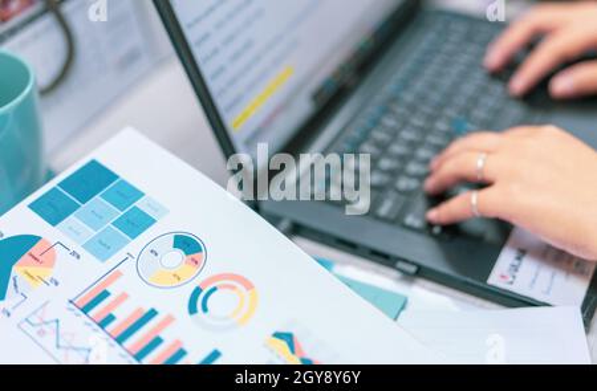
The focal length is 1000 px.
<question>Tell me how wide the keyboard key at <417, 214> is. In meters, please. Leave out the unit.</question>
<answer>0.016</answer>
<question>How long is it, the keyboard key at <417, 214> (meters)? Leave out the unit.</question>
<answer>0.027</answer>
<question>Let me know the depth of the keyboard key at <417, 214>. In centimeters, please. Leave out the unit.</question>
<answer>77.5</answer>
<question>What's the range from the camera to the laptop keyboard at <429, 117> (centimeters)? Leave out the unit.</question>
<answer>86.5</answer>
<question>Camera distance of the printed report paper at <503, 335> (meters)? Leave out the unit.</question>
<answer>0.681</answer>
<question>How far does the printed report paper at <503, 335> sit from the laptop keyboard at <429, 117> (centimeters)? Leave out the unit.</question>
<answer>24.8</answer>
